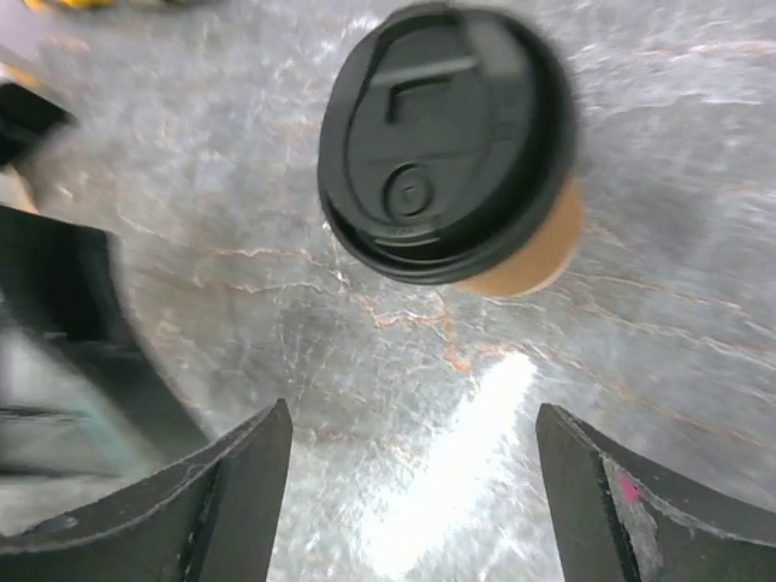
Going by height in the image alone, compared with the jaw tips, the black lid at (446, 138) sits higher.
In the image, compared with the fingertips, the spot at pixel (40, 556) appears lower.
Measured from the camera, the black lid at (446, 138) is 16.0 centimetres away.
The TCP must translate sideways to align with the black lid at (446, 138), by 1.0 centimetres to the right.
